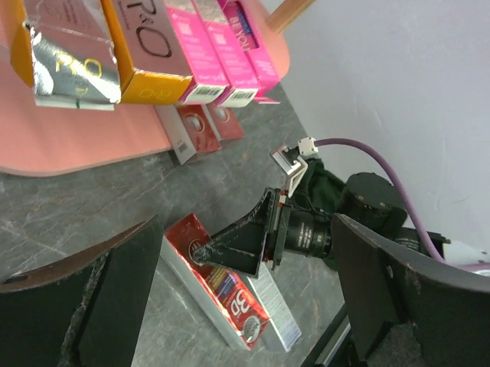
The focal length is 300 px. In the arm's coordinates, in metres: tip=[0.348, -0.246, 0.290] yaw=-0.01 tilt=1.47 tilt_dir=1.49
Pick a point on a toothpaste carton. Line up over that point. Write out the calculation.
Toothpaste carton: at (239, 95)
Spot straight below the gripper: (90, 305)
Gap right in the image ≈ 0.031 m
Gap up in the image ≈ 0.162 m
Image right, in the arm's axes = (cos(yaw), sin(yaw)) = (cos(-0.01), sin(-0.01)) = (1.000, -0.010)
Image up, in the arm's axes = (-sin(yaw), cos(yaw)) = (0.010, 1.000)
Move = gap right * image right + gap up * image up = 0.031 * (1.000, -0.010) + 0.162 * (0.010, 1.000) = (0.033, 0.162) m
Target = tip + move = (0.348, -0.246) + (0.033, 0.162) = (0.381, -0.084) m
Length of the move = sqrt(0.033^2 + 0.162^2) = 0.165 m
Lined up to begin with (within 0.02 m)? 0.165 >= 0.02, so no
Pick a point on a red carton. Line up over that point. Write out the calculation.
Red carton: at (217, 288)
Spot straight below the gripper: (90, 305)
Gap right in the image ≈ 0.139 m
Gap up in the image ≈ 0.032 m
Image right, in the arm's axes = (cos(yaw), sin(yaw)) = (cos(-0.01), sin(-0.01)) = (1.000, -0.010)
Image up, in the arm's axes = (-sin(yaw), cos(yaw)) = (0.010, 1.000)
Move = gap right * image right + gap up * image up = 0.139 * (1.000, -0.010) + 0.032 * (0.010, 1.000) = (0.139, 0.031) m
Target = tip + move = (0.348, -0.246) + (0.139, 0.031) = (0.487, -0.215) m
Length of the move = sqrt(0.139^2 + 0.031^2) = 0.142 m
Lined up to begin with (within 0.02 m)? 0.142 >= 0.02, so no
